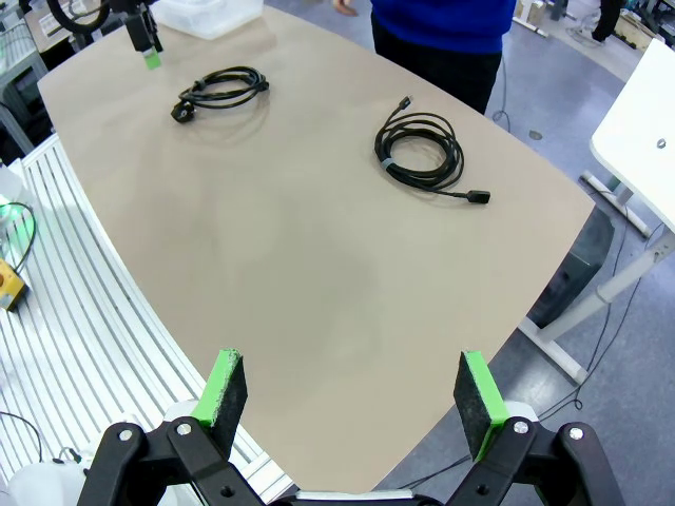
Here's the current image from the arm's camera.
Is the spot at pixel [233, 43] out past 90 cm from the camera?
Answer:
No.
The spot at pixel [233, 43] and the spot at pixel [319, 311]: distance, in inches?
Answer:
24.9 in.
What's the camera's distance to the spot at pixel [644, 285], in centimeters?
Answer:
137.2 cm.
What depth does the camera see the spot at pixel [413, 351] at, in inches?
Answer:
16.6 in.
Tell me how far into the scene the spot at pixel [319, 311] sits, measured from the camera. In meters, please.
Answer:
0.443 m.
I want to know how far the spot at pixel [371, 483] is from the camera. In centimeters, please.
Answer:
35.4 cm.
